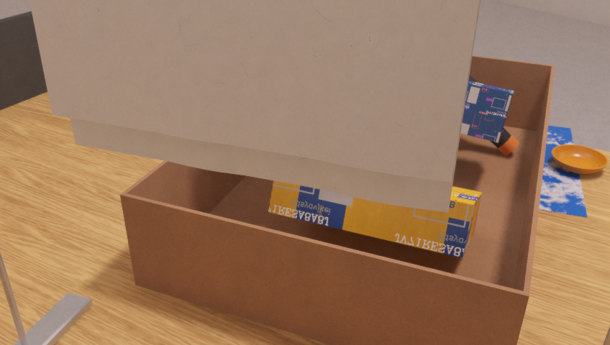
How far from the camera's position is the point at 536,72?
0.971 metres

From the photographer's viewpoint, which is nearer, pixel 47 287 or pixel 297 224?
pixel 47 287

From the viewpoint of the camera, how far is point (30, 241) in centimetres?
73.6

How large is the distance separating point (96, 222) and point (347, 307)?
0.385m

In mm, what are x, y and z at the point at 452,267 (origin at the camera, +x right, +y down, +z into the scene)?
(173, 112, 691)

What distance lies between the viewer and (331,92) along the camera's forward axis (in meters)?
0.325

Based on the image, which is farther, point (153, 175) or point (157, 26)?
point (153, 175)

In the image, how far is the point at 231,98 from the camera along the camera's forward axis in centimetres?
34.9

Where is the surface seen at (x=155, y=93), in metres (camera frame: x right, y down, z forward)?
(-0.093, -0.049, 0.365)

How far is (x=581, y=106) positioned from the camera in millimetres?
2679

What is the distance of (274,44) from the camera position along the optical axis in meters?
0.324

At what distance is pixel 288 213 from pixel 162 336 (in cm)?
18.2

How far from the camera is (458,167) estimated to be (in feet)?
2.962

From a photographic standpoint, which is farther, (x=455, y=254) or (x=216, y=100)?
(x=455, y=254)

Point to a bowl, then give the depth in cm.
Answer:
[579, 159], 92.6 cm

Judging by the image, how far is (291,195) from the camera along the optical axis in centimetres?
64.6

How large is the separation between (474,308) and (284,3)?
32.0 cm

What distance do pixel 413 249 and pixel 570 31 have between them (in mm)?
3493
